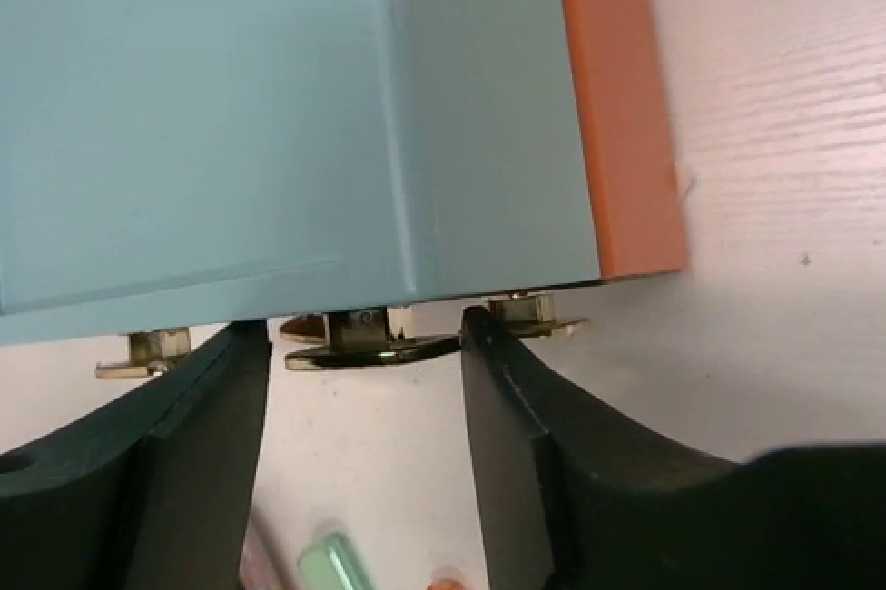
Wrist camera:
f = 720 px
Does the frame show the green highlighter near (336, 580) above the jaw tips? No
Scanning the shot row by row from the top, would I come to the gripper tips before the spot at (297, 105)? No
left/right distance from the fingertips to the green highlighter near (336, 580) Left: 1.7 centimetres
